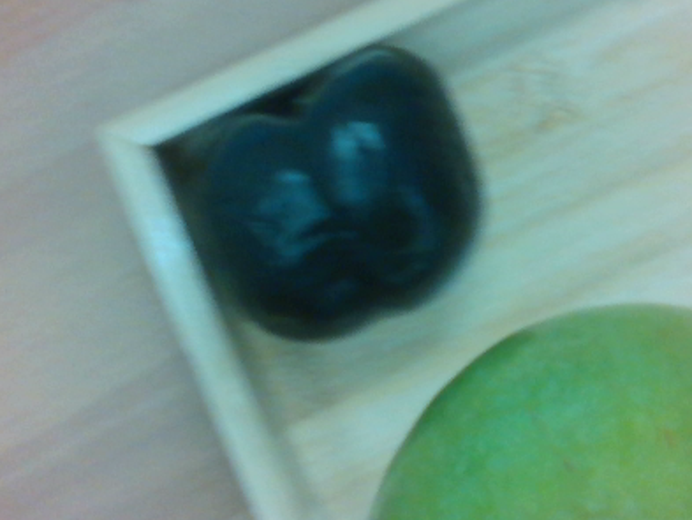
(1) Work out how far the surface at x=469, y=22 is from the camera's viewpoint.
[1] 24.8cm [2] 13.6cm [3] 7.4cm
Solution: 1
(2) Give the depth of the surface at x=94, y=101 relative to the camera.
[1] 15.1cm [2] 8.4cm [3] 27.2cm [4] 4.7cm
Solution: 3
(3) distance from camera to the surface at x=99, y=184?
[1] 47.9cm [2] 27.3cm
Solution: 2
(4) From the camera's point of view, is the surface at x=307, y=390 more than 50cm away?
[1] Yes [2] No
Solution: 2
